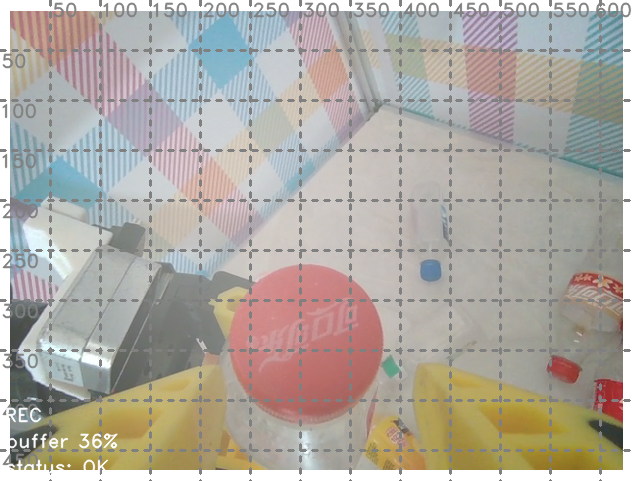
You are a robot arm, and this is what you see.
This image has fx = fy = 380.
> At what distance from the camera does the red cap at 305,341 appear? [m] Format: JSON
{"answer_m": 0.071}
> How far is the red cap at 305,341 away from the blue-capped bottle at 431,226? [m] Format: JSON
{"answer_m": 0.552}
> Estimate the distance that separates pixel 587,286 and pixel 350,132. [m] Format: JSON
{"answer_m": 0.621}
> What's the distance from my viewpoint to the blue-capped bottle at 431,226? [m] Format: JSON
{"answer_m": 0.588}
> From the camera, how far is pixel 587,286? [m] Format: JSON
{"answer_m": 0.439}
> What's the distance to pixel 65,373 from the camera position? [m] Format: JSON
{"answer_m": 0.125}
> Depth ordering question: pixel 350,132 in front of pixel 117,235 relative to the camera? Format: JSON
{"answer": false}
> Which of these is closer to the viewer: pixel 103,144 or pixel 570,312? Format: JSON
{"answer": "pixel 570,312"}
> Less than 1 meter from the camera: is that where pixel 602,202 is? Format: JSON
{"answer": true}
